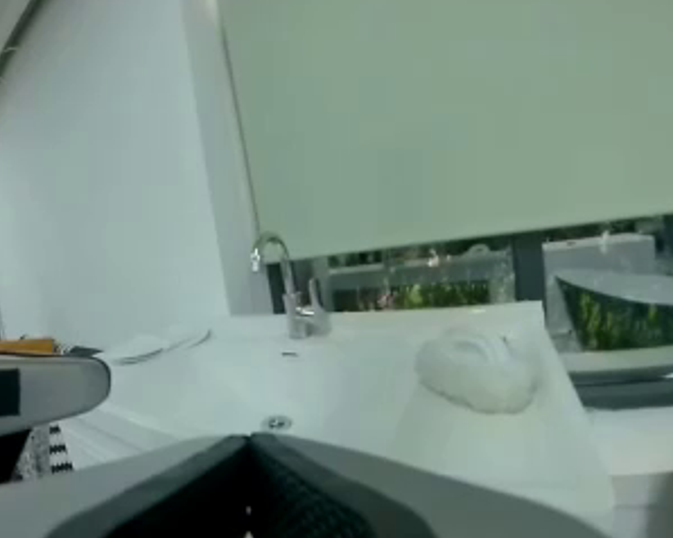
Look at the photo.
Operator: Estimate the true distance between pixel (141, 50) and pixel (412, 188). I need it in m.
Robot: 1.020 m
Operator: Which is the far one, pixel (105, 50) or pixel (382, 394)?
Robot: pixel (105, 50)
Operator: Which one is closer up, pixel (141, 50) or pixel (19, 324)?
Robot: pixel (141, 50)
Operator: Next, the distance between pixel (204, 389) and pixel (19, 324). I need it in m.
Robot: 2.277 m
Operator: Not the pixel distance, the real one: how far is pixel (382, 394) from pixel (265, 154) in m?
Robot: 0.798 m
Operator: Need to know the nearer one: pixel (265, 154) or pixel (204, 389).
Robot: pixel (204, 389)
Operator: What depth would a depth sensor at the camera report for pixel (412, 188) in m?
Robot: 0.878 m
